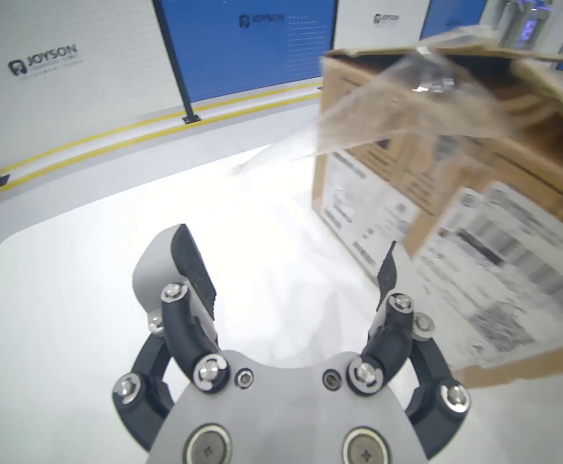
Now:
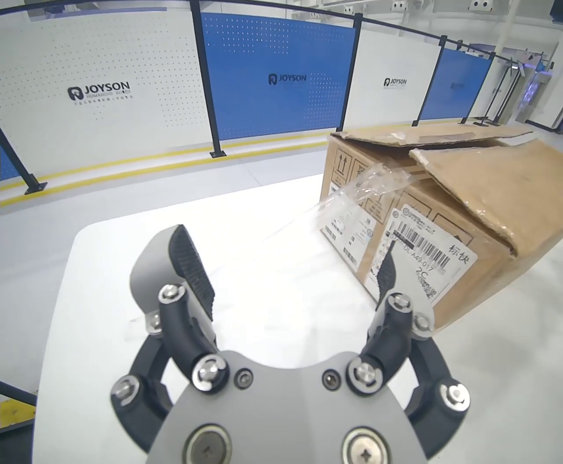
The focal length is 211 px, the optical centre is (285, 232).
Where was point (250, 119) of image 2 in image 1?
[224, 74]
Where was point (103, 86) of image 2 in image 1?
[47, 54]
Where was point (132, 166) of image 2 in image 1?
[97, 144]
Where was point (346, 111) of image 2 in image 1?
hidden
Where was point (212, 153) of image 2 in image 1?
[184, 118]
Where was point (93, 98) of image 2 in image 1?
[38, 70]
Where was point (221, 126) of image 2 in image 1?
[191, 85]
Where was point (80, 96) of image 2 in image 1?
[23, 70]
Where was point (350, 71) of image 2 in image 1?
[335, 7]
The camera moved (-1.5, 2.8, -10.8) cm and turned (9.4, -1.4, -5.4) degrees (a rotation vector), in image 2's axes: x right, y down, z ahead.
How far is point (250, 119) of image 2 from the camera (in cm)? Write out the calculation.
Same point in image 1: (224, 74)
Lens distortion: too large to triangulate
Depth by eye ≈ 202.1 cm
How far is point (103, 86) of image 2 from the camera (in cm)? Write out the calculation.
Same point in image 1: (47, 54)
Lens distortion: too large to triangulate
Depth by eye ≈ 136.9 cm
